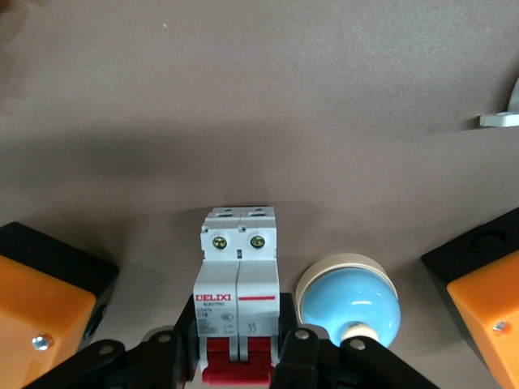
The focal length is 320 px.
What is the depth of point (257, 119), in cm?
17.7
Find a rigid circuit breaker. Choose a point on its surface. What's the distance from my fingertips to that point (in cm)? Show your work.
Where the fingertips would meet: at (240, 309), depth ≈ 16.4 cm
Rigid circuit breaker: at (237, 285), depth ≈ 13.6 cm
Ahead = object depth − fingertip depth = 13.6 − 16.4 = -2.8 cm
Right of the fingertips ≈ 0.0 cm
Down from the fingertips ≈ -2.1 cm
Straight-line distance = √(ahead² + right² + down²) = √((-2.8)² + 0.0² + (-2.1)²) = 3.5 cm
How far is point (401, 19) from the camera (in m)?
0.160
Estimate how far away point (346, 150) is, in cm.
18.1
